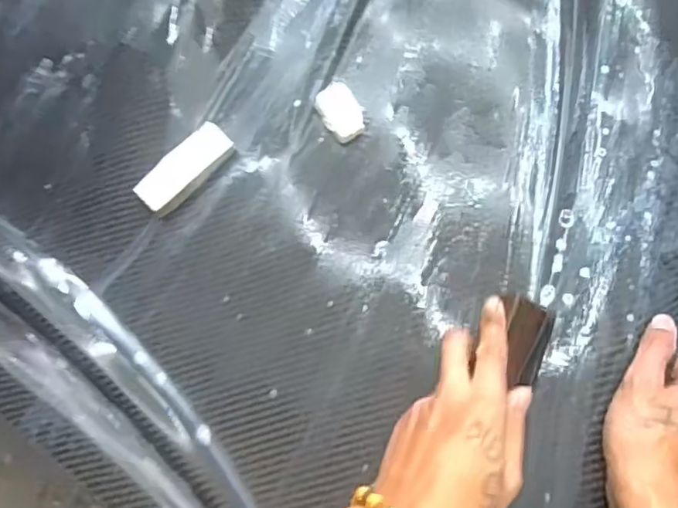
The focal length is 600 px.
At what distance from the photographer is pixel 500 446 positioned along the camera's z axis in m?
0.35

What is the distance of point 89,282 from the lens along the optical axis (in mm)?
508

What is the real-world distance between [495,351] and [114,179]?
1.180 feet

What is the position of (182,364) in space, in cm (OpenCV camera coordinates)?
(-12.5, 8.8, 48.3)

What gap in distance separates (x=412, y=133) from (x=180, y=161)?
199 mm

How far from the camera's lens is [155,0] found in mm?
554

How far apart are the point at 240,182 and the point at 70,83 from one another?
191mm

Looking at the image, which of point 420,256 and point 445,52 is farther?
point 445,52

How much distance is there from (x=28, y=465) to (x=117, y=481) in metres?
0.34

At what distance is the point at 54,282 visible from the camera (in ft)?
1.69

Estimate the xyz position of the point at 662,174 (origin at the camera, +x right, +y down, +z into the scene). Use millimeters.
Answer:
(257, -63, 479)

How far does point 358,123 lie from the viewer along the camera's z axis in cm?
51.3

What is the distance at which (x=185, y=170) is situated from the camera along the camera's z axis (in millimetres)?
515

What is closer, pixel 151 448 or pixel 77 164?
pixel 151 448

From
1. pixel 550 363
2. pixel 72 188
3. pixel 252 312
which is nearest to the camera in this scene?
pixel 550 363

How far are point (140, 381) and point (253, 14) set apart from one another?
34.3cm

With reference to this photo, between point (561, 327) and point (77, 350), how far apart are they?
0.38m

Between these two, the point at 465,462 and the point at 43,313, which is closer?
the point at 465,462

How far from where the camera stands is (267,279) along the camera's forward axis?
1.612 feet

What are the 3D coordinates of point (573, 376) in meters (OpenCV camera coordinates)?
(0.169, 0.089, 0.436)

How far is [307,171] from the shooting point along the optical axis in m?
0.51

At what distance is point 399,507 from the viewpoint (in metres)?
0.34

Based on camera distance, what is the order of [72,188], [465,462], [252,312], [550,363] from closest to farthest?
[465,462]
[550,363]
[252,312]
[72,188]
